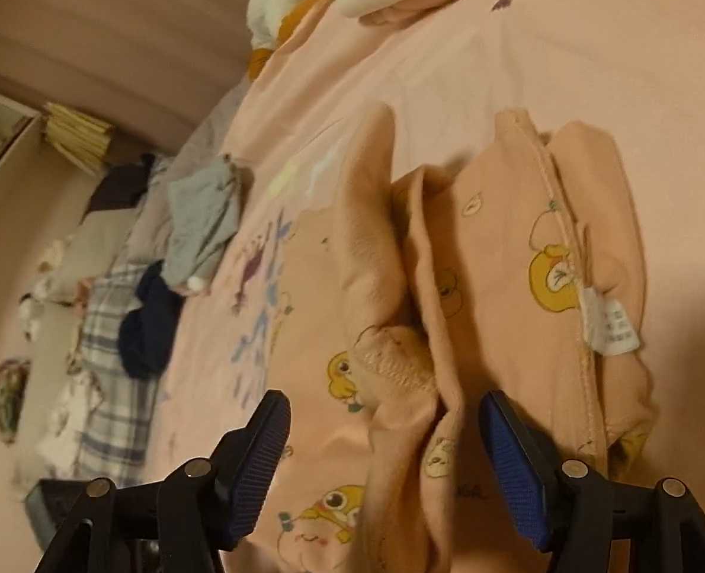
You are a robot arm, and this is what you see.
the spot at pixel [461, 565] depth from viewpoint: 3.9 inches
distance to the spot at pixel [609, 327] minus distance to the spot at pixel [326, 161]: -11.7 inches
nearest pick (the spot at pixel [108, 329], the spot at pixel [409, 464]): The spot at pixel [409, 464]
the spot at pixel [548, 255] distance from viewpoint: 4.1 inches
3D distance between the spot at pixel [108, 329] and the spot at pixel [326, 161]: 32.9 inches
